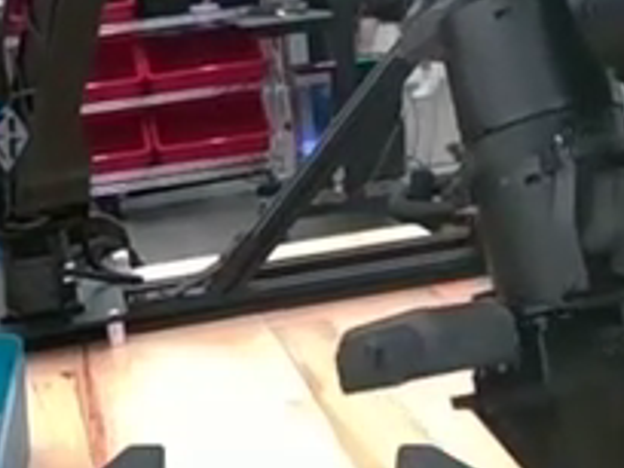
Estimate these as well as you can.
How far would I have to move to get from pixel <334, 417> to pixel <90, 457> in a straight line?
A) 9 cm
B) 15 cm
=> B
What depth would a depth sensor at the camera report for pixel <246, 56>?
A) 52 cm
B) 236 cm
C) 506 cm
D) 110 cm
=> C
What depth would a depth sensor at the camera report for pixel <19, 316>?
A) 75 cm
B) 134 cm
C) 239 cm
=> A
Camera-to-pixel <334, 417> range?
A) 59 cm
B) 28 cm
C) 6 cm
D) 13 cm
=> A
What's the camera depth reading for pixel <182, 383>?
A) 255 cm
B) 130 cm
C) 67 cm
D) 500 cm
=> C
Quick one: depth of pixel <90, 457>?
A) 38 cm
B) 56 cm
=> B
Depth reading at pixel <212, 310>?
A) 223 cm
B) 133 cm
C) 80 cm
D) 48 cm
=> C
